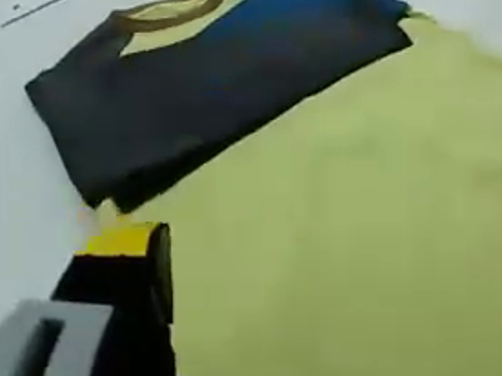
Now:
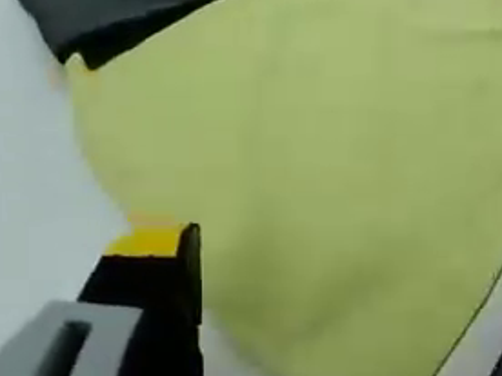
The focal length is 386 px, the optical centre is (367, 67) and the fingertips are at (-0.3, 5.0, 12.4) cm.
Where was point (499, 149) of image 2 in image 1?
out of view
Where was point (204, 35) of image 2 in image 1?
[241, 182]
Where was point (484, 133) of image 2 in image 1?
out of view
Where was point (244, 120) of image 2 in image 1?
[294, 288]
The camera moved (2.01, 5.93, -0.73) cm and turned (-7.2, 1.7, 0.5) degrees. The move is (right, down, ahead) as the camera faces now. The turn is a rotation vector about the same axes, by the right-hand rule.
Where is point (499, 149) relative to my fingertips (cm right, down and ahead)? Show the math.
Same point in image 1: out of view, so can't triangulate
Depth by eye ≈ 19.2 cm
Right of the camera ≈ 7.0 cm
Down from the camera ≈ 4.3 cm
Offset = (right, down, depth) − fingertips = (7.0, 4.3, 19.2) − (-0.3, 5.0, 12.4) = (7.3, -0.7, 6.8) cm
Is that point where the fingertips would close? no
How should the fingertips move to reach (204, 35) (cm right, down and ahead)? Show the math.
Same point in image 1: (241, 182)
Lens distortion: too large to triangulate
Depth by eye ≈ 21.7 cm
Right of the camera ≈ -9.8 cm
Down from the camera ≈ -1.9 cm
Offset = (right, down, depth) − fingertips = (-9.8, -1.9, 21.7) − (-0.3, 5.0, 12.4) = (-9.5, -6.9, 9.3) cm
Is that point where the fingertips would close? no
